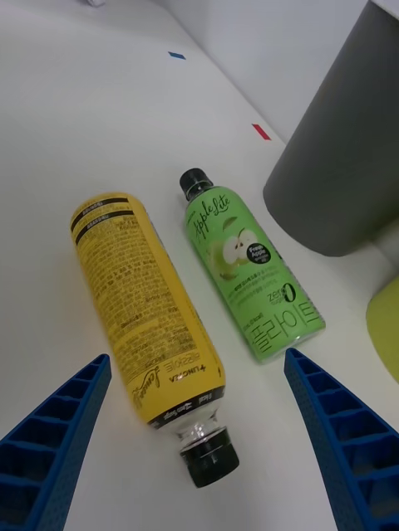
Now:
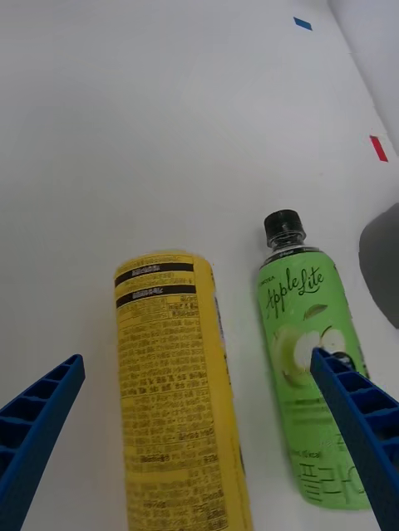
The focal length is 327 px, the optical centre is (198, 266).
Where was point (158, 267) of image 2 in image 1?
[101, 203]
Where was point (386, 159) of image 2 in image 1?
[269, 138]
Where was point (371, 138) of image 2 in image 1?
[254, 125]
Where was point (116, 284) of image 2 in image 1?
[72, 229]
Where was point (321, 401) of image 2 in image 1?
[251, 278]
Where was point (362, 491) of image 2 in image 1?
[295, 324]
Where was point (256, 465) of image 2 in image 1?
[222, 353]
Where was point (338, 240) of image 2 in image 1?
[246, 195]
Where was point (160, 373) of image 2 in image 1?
[120, 266]
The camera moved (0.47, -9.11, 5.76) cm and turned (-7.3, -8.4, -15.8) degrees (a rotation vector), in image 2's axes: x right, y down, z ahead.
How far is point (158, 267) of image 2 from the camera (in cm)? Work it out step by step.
Match in image 1: (101, 203)
Lens distortion: small
Without the rotation = (101, 203) rotated by (7.3, 8.4, 15.8) degrees = (175, 143)
Disparity in y = 143 - 267 = -124 px
Pixels from centre = 143 - 266 = -123 px
Depth = (focal length * move down - pixels from centre * move ahead) / disparity = (327 * (-9.11) - (-123) * 5.76) / (-124) = (-2978.97 - (-708.48)) / (-124) = -2270.49 / (-124) = 18.3 cm
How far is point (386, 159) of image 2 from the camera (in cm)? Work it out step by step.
Match in image 1: (269, 138)
Lens distortion: small
Without the rotation = (269, 138) rotated by (7.3, 8.4, 15.8) degrees = (369, 114)
Disparity in y = 114 - 159 = -45 px
Pixels from centre = 114 - 266 = -152 px
Depth = (focal length * move down - pixels from centre * move ahead) / disparity = (327 * (-9.11) - (-152) * 5.76) / (-45) = (-2978.97 - (-875.52)) / (-45) = -2103.45 / (-45) = 46.7 cm
